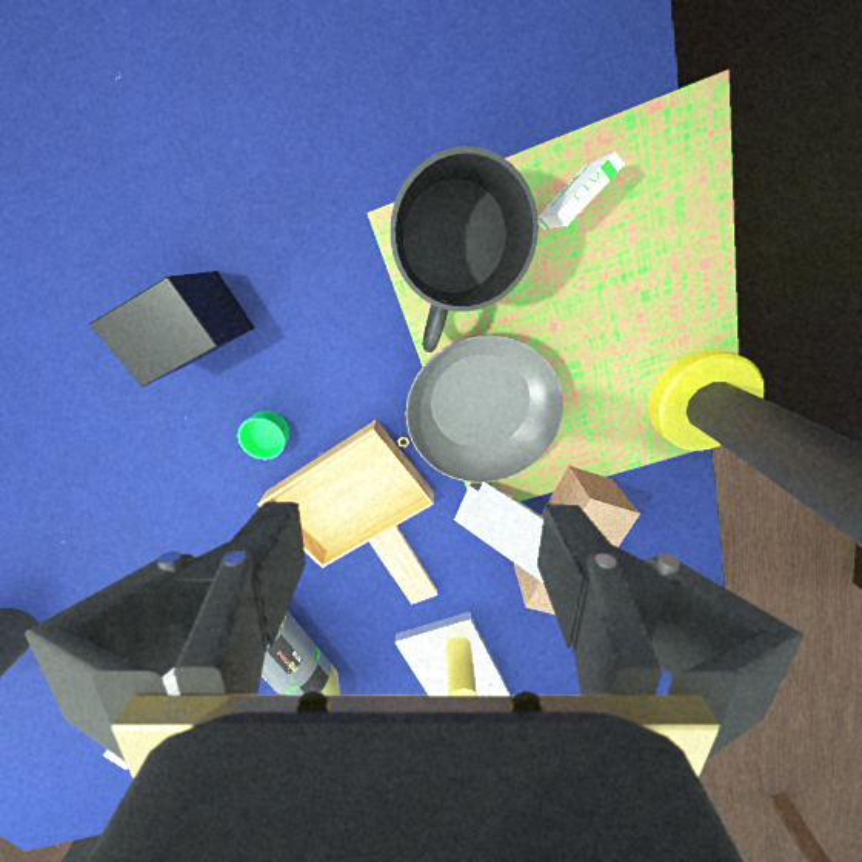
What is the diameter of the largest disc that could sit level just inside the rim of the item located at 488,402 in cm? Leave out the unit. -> 13
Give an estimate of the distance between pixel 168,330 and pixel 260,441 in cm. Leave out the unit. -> 13
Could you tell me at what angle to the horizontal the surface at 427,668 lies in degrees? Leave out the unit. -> 2
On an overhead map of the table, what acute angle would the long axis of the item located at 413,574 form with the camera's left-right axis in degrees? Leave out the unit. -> 65
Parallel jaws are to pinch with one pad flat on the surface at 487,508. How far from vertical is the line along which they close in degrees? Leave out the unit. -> 35
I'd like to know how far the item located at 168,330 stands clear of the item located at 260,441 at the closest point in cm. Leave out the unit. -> 6
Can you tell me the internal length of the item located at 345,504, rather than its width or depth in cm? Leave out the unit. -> 13
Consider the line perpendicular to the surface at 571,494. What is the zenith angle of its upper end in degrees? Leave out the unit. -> 90
